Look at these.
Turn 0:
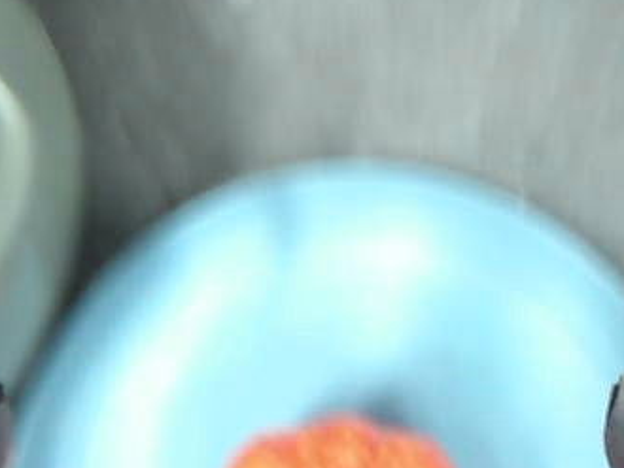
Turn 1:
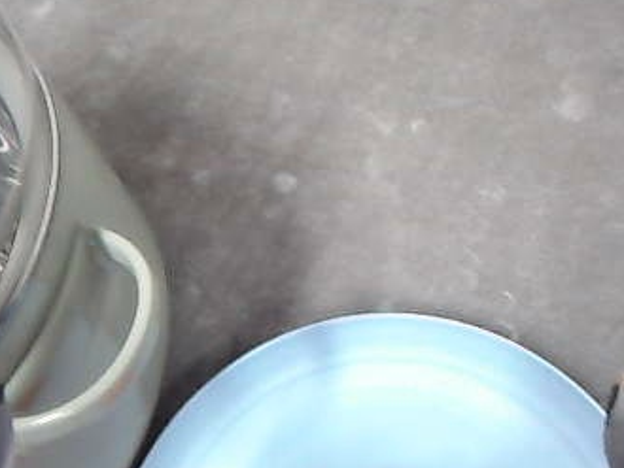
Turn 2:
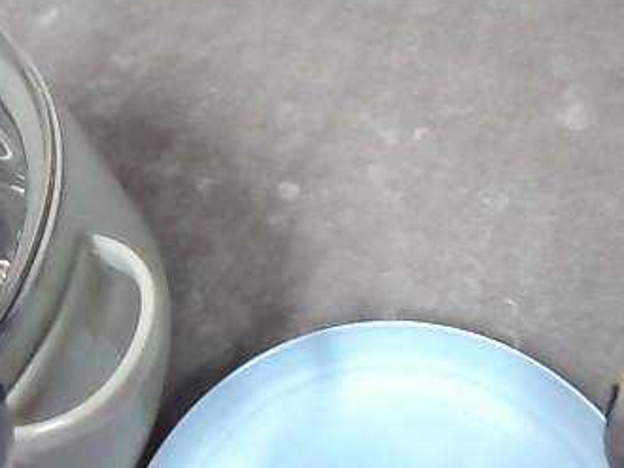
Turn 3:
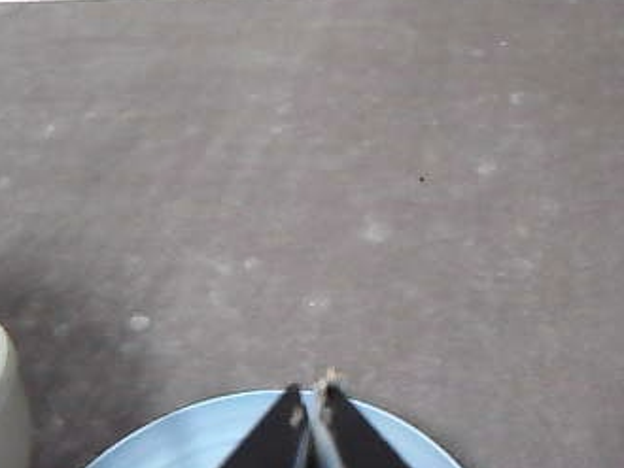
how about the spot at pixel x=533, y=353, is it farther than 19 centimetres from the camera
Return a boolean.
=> true
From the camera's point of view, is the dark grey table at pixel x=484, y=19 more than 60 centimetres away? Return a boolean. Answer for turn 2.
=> false
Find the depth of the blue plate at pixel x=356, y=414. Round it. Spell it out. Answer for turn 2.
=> thirty-five centimetres
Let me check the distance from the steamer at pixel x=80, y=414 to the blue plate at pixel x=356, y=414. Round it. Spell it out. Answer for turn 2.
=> fourteen centimetres
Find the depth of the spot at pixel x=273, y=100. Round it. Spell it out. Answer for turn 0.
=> thirty-one centimetres
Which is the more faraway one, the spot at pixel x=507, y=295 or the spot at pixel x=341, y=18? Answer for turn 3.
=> the spot at pixel x=341, y=18
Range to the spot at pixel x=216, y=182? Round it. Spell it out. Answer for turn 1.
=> forty-three centimetres
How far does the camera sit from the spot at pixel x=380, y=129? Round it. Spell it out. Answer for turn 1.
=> forty-three centimetres
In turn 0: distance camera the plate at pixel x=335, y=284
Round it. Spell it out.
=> twenty-eight centimetres
